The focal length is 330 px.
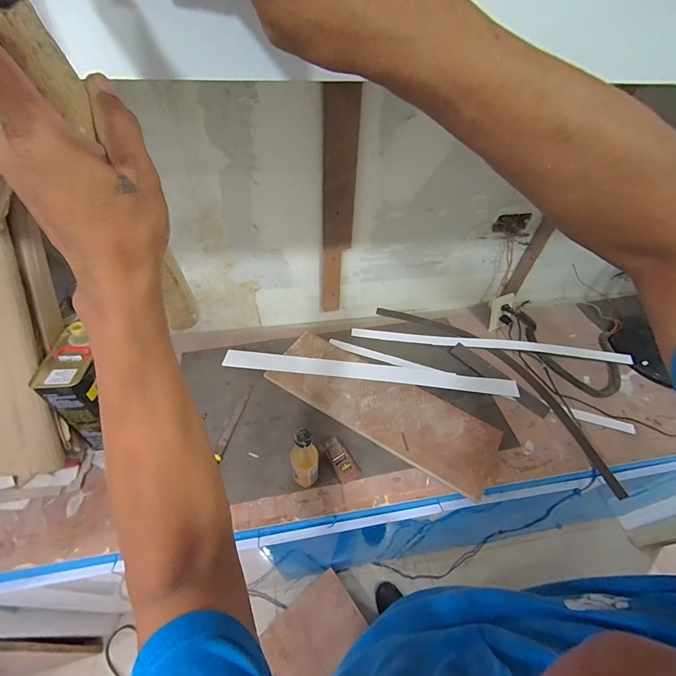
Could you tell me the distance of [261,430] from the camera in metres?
0.83

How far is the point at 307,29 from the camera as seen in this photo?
18.9 cm

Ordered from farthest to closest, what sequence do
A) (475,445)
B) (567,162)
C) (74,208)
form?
(475,445) → (567,162) → (74,208)

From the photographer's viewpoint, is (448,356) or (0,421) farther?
(448,356)

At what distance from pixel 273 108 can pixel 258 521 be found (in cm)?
82.4

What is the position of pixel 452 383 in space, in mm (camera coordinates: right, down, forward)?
(317, 127, 926)

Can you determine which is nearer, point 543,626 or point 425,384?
point 543,626

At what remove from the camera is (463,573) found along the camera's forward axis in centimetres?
135.6

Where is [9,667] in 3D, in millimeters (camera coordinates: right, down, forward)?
(-1075, 1078, 1093)

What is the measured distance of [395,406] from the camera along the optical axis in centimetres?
87.7

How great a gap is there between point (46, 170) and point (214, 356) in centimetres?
83.9

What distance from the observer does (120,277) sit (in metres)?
0.21

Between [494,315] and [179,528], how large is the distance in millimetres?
1041

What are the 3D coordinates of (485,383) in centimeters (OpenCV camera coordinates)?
(41.0, 12.6, 92.4)

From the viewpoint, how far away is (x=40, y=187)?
181 mm

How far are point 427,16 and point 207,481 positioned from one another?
342 millimetres

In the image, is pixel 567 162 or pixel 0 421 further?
pixel 0 421

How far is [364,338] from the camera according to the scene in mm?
1059

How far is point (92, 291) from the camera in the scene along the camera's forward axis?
0.21 metres

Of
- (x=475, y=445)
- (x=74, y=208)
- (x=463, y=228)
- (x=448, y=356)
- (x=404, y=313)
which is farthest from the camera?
(x=404, y=313)

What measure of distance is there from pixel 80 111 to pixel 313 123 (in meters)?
0.55

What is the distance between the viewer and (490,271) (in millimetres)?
1044

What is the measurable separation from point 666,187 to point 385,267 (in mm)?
784
